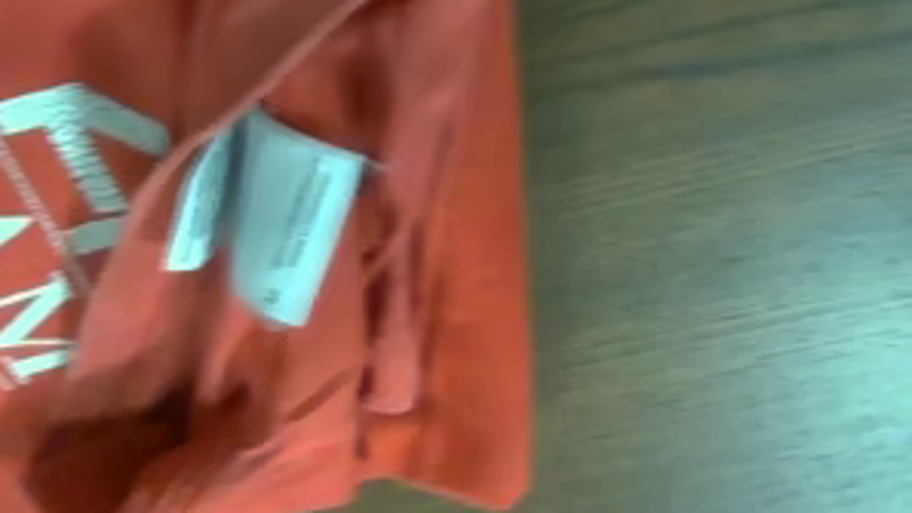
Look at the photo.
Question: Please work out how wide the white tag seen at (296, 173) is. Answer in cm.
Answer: roughly 1.9cm

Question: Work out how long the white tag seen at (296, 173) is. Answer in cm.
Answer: roughly 3.3cm

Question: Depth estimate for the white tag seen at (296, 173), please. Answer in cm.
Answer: roughly 17.5cm

